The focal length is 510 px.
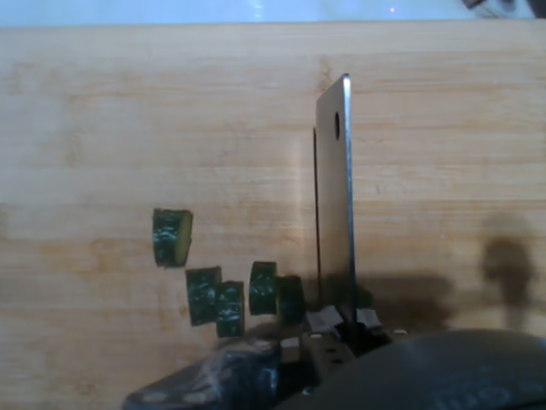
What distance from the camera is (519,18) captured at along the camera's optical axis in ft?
0.939

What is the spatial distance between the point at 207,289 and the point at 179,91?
110 millimetres

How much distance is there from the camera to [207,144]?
286mm

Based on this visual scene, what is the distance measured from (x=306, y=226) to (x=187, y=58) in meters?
0.114

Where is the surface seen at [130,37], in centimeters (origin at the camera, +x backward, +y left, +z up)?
(-28.2, 7.9, 9.2)

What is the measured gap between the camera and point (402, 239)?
29.0 centimetres

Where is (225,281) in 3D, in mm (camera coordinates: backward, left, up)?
(-281, 26, -42)

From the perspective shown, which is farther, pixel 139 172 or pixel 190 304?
pixel 139 172

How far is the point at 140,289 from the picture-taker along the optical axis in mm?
290

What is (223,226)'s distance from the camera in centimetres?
28.9

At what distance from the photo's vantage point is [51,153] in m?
0.285

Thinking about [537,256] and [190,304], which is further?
[537,256]

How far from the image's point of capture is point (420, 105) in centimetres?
28.6

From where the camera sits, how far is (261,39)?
0.283 m

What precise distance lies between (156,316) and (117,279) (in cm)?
3.0

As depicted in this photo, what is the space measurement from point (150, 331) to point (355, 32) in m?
0.202

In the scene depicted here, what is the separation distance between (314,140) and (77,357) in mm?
182

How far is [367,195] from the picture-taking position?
0.289 meters

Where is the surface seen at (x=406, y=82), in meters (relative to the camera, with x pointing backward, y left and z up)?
(-0.286, -0.073, 0.067)

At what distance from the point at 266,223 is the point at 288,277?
0.032 metres

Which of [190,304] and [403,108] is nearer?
[190,304]
